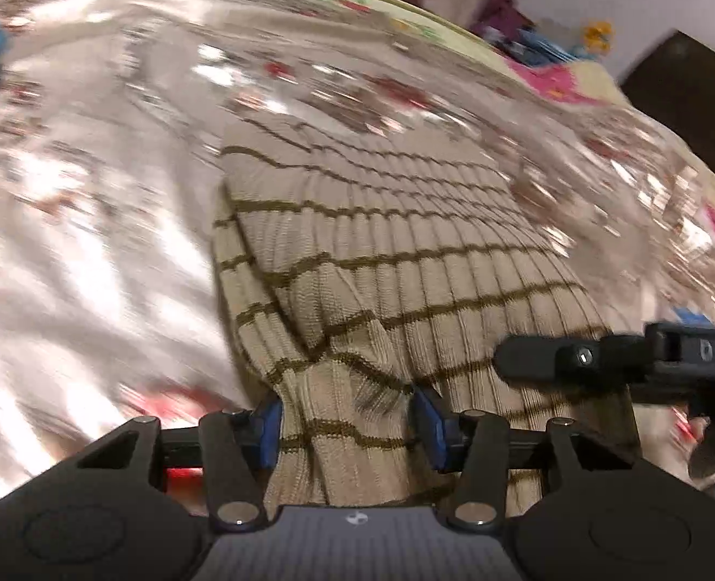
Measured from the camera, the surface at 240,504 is 0.062 m away.
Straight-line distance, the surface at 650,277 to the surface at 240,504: 0.487 m.
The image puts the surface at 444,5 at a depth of 1.593 m.
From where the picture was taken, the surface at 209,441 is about 0.085 m away.
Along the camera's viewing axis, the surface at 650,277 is 0.383 m out.
